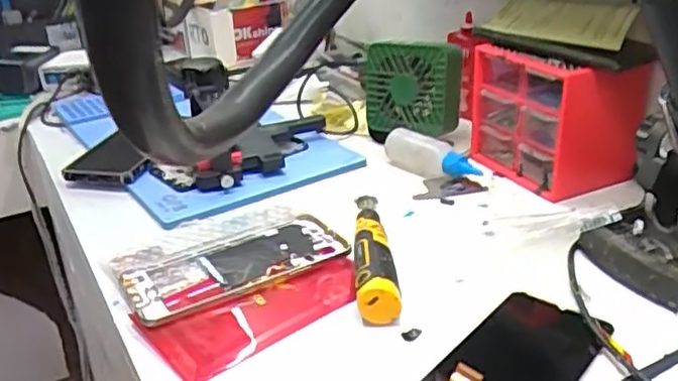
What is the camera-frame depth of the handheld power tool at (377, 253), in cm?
50.9
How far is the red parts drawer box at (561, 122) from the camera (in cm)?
62.6
